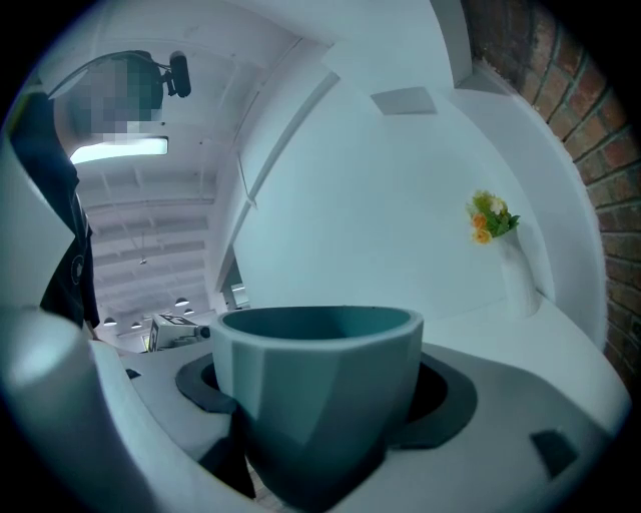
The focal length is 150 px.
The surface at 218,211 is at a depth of 7.4 ft.
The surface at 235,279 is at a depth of 11.4 ft.
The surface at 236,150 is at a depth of 4.8 ft.
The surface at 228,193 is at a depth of 5.8 ft.
